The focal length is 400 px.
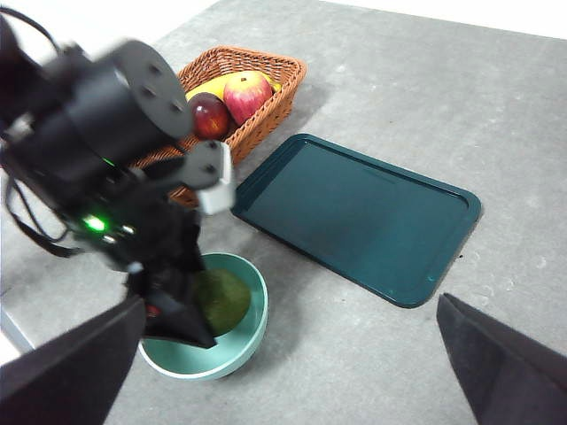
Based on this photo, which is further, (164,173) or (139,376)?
(139,376)

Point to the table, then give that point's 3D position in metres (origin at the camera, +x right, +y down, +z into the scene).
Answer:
(523,159), at (0.276, -0.061, 0.477)

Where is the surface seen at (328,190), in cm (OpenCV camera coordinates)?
(4.6, -2.5, 49.1)

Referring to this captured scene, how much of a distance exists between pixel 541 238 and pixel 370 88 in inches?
13.02

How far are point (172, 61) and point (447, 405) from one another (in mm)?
729

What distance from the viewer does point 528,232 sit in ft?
1.36

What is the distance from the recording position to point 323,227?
1.495 feet

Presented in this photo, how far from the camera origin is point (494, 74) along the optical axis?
23.14 inches

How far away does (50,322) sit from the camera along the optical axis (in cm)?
44.0

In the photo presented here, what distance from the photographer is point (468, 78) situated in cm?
59.4

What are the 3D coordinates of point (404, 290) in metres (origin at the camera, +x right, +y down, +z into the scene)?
(0.111, 0.078, 0.390)

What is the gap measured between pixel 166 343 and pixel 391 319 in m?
0.21

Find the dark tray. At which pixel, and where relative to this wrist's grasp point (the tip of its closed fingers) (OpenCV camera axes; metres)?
[354,218], offset (0.073, -0.022, 0.335)

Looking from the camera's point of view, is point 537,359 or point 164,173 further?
point 164,173

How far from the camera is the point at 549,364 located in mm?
80

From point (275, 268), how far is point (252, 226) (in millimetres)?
68

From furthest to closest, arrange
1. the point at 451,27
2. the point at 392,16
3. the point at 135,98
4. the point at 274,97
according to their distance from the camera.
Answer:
the point at 392,16, the point at 451,27, the point at 274,97, the point at 135,98

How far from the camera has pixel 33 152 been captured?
0.22 meters

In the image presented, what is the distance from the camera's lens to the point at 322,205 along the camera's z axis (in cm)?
47.8
